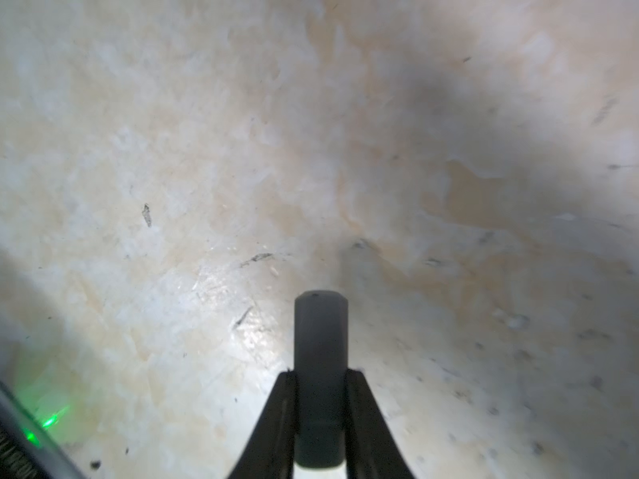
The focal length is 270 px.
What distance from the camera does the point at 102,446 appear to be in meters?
0.134

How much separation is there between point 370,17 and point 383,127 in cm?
5.3

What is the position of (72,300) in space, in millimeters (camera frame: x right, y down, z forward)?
(-129, 30, 134)

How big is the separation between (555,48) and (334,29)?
0.110 metres

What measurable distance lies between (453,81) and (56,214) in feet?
0.704

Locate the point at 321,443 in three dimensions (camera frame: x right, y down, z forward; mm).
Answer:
(0, 59, 84)

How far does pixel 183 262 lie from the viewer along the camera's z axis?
135 mm

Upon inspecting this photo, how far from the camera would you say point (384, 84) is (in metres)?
0.136

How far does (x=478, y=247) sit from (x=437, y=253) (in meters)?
0.020

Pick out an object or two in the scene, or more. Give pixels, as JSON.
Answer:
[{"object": "drive", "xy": [320, 331]}]

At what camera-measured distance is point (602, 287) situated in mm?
137

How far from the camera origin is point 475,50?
0.449 ft

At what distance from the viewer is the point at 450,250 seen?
13.6cm

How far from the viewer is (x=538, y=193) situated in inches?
5.40

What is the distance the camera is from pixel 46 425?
0.134 m
